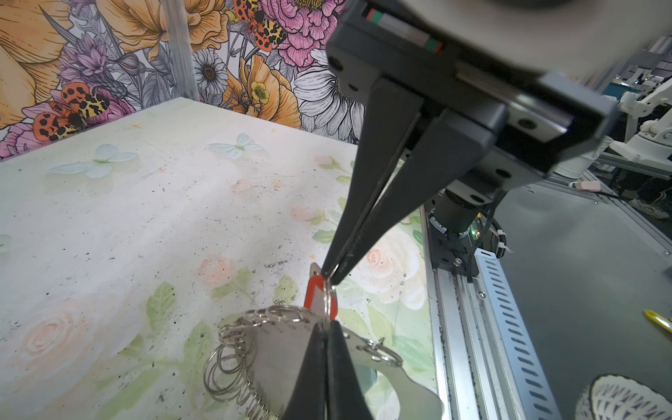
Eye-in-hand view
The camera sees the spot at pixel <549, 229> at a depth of 49 cm.
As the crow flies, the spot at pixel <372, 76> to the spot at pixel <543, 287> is 46 cm.
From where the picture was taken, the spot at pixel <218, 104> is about 78 cm away.
